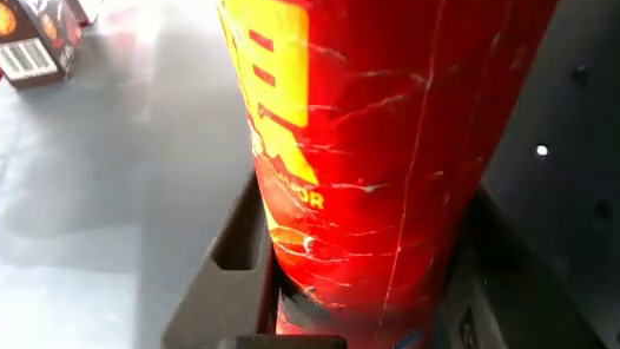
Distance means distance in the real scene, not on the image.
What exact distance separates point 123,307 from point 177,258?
34mm

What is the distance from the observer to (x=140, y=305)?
0.662ft

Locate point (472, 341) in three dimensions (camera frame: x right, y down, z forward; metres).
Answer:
(0.034, 0.035, 0.081)

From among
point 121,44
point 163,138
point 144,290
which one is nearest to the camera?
point 144,290

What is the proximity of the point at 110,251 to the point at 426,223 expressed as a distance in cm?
21.0

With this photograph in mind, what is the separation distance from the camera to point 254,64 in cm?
5.4

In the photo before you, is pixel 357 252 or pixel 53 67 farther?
pixel 53 67

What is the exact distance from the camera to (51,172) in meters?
0.271

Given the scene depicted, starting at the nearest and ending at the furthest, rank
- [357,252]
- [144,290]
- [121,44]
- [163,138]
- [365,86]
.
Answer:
[365,86] < [357,252] < [144,290] < [163,138] < [121,44]

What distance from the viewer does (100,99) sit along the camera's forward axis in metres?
0.328

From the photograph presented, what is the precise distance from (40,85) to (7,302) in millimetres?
216

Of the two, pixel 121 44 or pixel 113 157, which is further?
pixel 121 44

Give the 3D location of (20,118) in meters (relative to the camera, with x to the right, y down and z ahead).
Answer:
(-0.230, -0.045, 0.315)

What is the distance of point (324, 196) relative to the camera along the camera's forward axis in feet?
0.209

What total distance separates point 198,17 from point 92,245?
0.296 meters

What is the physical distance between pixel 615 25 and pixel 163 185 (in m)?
0.244

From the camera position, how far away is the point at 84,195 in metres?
0.255

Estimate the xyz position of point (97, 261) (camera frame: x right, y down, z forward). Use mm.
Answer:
(-119, 48, 221)

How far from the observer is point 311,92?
2.00 inches

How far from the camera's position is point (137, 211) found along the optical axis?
24.4 centimetres

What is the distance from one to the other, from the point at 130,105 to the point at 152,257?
0.508 feet

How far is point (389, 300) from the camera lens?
0.084 meters

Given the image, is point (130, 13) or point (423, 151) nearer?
point (423, 151)
